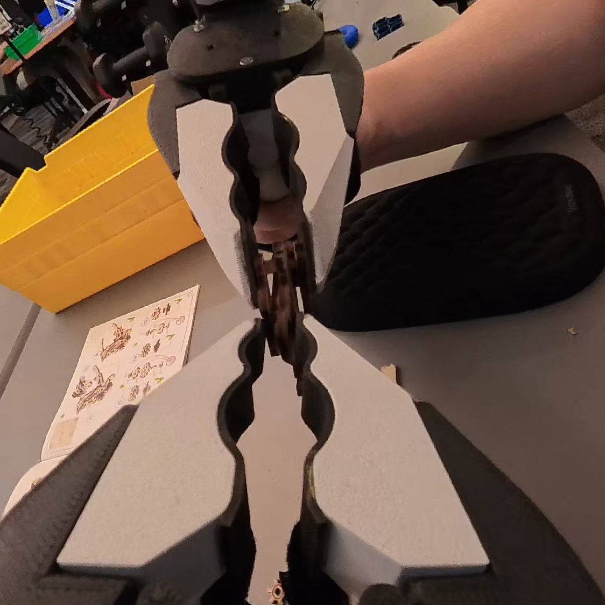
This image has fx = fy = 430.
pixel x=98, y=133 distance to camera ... 58 cm
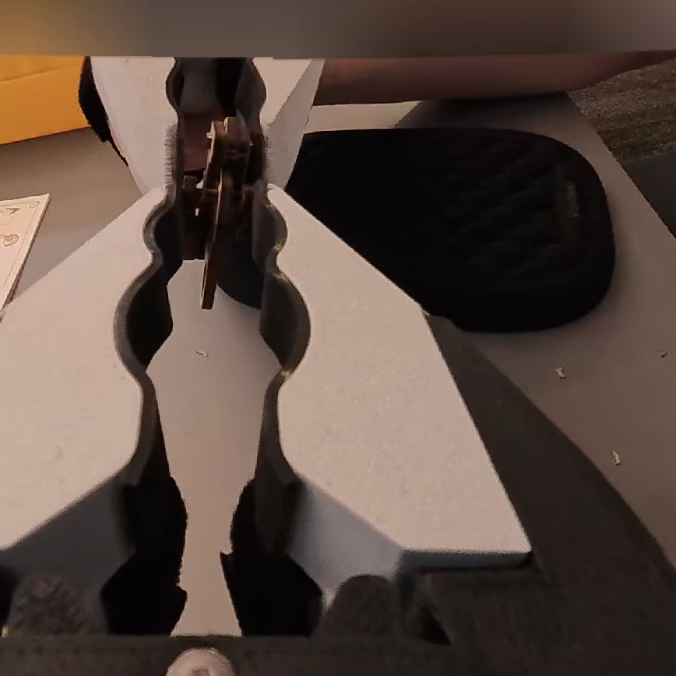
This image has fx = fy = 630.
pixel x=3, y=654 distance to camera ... 5 cm
